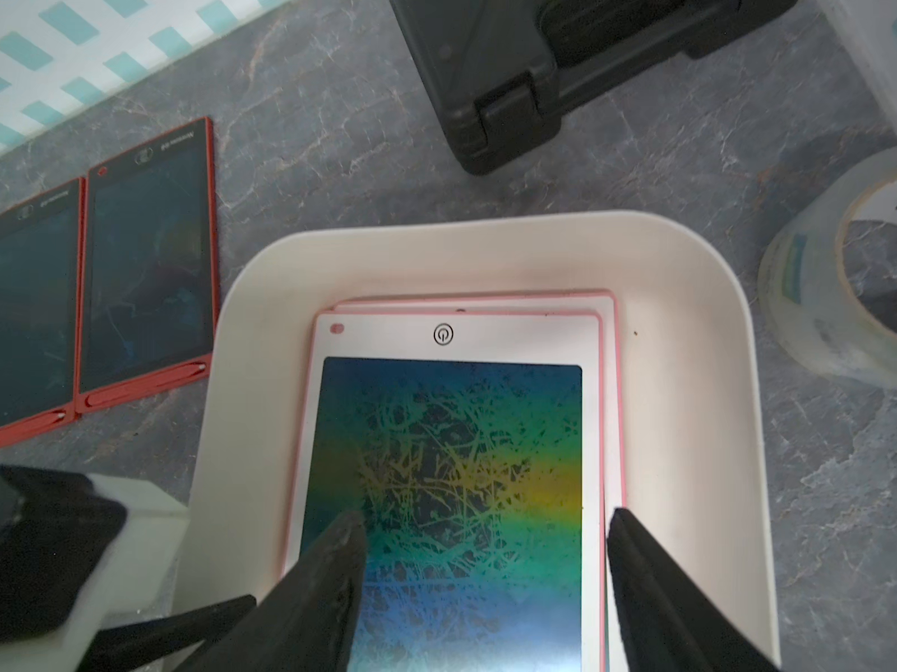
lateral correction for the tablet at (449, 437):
left
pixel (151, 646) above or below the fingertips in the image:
below
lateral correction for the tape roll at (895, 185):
right
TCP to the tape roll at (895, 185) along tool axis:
12.6cm
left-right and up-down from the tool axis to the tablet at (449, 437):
2.5cm left, then 6.9cm down
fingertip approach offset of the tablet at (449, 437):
11.2cm
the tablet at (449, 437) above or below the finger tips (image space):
above
